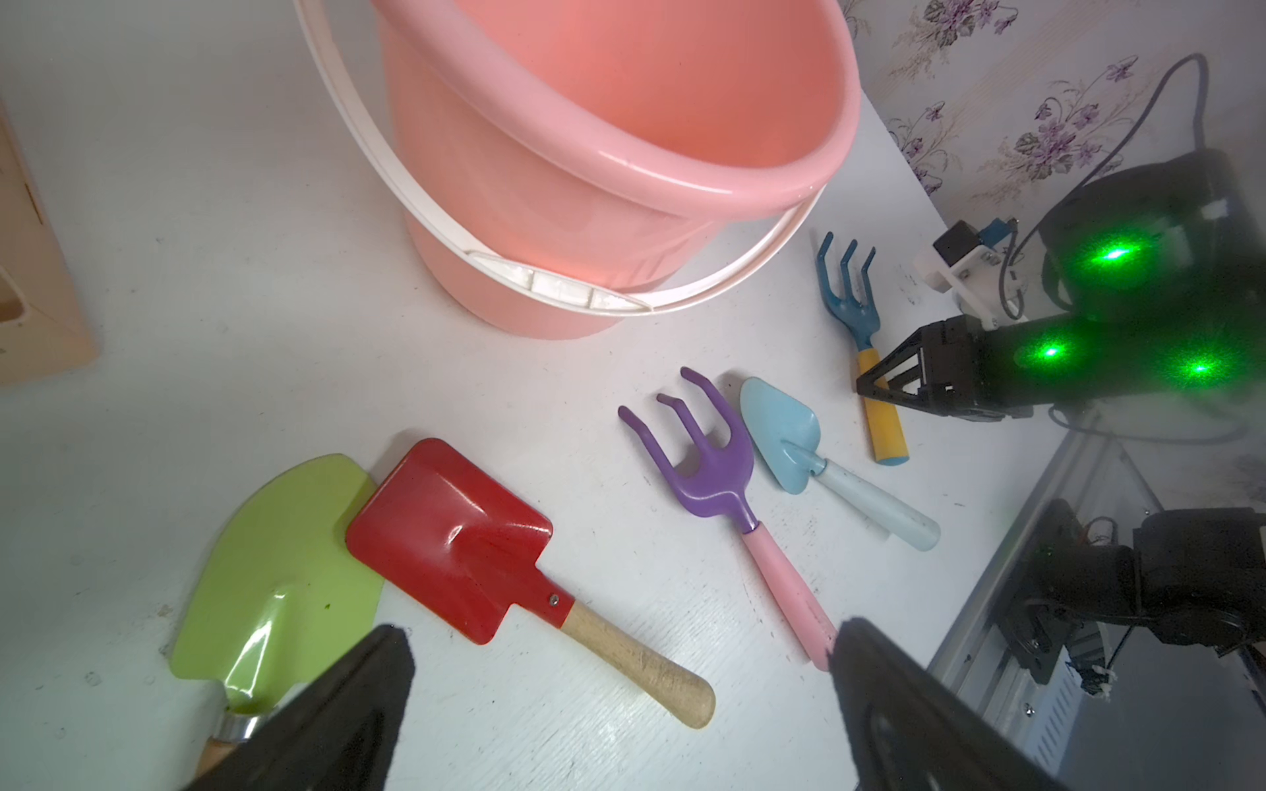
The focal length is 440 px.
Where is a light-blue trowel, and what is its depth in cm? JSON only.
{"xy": [784, 430], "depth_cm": 35.8}
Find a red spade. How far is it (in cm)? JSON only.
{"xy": [446, 534], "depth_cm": 23.2}
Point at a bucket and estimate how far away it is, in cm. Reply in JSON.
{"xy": [608, 127], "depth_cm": 12.3}
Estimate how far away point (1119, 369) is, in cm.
26.6
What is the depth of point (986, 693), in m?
0.370
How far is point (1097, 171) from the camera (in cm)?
54.9
